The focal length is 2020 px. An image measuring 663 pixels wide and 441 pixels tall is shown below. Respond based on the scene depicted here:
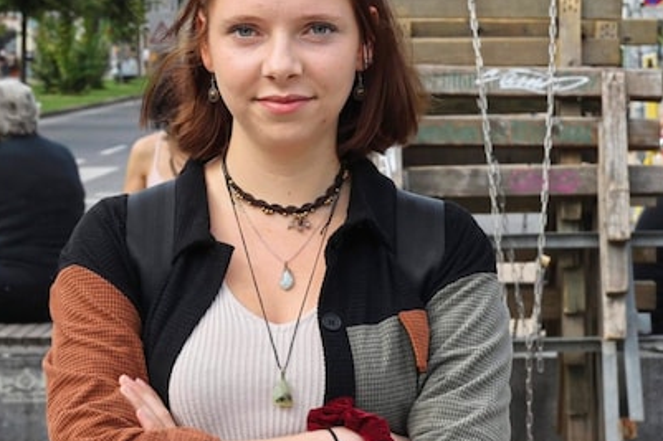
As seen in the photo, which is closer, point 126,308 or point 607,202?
point 126,308

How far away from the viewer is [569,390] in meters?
6.91

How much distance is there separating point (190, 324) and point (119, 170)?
928 inches

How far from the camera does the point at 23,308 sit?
807cm

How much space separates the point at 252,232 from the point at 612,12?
4.43 metres

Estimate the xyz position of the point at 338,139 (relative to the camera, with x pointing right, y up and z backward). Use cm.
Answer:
(1, 11, -262)

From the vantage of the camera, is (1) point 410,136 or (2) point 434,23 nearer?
(1) point 410,136

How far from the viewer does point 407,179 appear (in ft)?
21.1

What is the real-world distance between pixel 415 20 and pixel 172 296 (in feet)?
14.5

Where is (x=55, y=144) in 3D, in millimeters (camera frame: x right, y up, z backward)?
(-1148, 316, -8385)

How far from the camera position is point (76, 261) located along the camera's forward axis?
250 cm

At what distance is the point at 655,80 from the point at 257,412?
14.0ft

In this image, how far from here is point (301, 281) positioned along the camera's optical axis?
2.49 metres

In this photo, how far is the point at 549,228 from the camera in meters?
6.94

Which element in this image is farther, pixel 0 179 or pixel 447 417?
pixel 0 179

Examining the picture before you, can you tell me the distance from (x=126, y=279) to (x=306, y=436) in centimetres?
30

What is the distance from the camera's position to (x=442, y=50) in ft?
21.7

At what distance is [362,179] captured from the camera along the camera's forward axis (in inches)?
101

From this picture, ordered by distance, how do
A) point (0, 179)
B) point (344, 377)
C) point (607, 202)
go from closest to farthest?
point (344, 377) < point (607, 202) < point (0, 179)

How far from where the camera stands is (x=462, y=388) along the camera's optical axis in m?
2.47

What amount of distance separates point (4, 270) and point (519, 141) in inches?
100.0

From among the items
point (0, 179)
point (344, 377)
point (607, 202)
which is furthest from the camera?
point (0, 179)

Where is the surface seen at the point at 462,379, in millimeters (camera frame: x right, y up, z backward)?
(159, -193, -2471)
